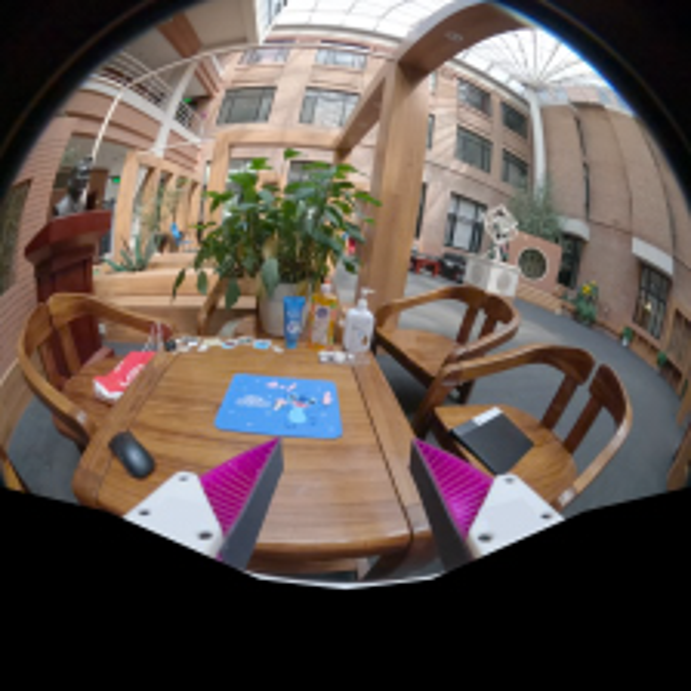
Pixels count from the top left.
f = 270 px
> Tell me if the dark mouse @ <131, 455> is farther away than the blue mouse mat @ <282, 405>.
No.
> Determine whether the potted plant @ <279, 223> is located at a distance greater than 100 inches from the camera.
No.
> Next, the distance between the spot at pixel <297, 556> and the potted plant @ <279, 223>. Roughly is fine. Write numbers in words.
Forty-eight inches.
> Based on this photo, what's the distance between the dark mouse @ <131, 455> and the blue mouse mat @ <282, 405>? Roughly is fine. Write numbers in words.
Fourteen inches.
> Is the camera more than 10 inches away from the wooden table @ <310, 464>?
Yes.
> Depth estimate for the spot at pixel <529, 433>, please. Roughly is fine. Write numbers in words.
Thirty-two inches.
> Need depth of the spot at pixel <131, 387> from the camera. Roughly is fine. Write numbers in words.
Twenty inches.
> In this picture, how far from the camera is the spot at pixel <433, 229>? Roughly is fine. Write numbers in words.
Two hundred seventy-five inches.
